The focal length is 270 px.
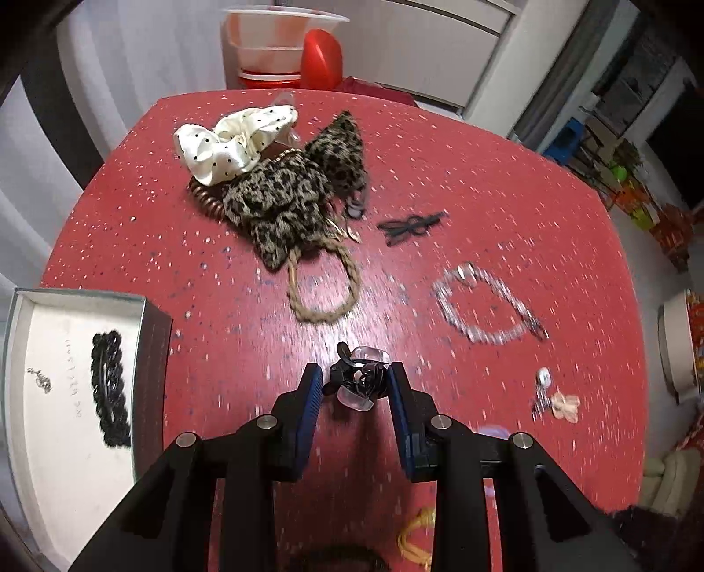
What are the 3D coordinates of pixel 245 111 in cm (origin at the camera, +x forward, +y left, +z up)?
(16.5, 8.6, 15.1)

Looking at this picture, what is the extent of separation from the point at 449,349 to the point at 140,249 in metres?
0.243

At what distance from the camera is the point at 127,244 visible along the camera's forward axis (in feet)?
0.532

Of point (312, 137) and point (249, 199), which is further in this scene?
point (312, 137)

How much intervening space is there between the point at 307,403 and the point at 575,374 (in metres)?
0.237

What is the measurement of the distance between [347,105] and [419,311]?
10.23 inches

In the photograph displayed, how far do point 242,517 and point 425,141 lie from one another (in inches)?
12.74

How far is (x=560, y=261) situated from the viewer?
0.728ft

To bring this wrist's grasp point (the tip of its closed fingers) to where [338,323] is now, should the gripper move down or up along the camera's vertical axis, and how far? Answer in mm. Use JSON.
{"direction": "up", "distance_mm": 20}

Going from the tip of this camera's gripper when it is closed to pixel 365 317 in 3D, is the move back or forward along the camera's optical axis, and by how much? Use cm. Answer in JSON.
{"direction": "forward", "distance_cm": 3.9}

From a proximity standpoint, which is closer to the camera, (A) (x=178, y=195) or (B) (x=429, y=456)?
(B) (x=429, y=456)

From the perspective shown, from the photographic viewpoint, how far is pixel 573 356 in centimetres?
18.3

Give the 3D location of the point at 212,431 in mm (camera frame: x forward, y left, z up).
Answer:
(130, 83, -78)

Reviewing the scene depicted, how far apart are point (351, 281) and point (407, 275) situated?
0.135ft

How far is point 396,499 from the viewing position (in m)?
0.130

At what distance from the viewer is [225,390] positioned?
0.462 feet

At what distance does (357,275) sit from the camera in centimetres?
17.3

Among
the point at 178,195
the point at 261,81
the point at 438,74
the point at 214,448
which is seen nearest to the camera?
the point at 214,448

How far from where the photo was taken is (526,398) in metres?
0.164

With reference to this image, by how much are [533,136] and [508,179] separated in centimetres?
139.4

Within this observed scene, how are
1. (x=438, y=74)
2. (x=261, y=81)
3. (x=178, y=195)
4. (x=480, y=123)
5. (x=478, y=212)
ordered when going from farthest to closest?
(x=480, y=123) → (x=438, y=74) → (x=261, y=81) → (x=478, y=212) → (x=178, y=195)

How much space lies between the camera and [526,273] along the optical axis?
0.205 meters

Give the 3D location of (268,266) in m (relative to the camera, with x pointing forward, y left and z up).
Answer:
(0.173, 0.057, 0.022)

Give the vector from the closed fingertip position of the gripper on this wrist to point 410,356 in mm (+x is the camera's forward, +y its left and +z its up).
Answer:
(34, -36, -1)

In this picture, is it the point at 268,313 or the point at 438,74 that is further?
the point at 438,74

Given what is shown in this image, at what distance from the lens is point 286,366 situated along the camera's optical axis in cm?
15.2

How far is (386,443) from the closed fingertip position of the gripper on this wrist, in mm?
55
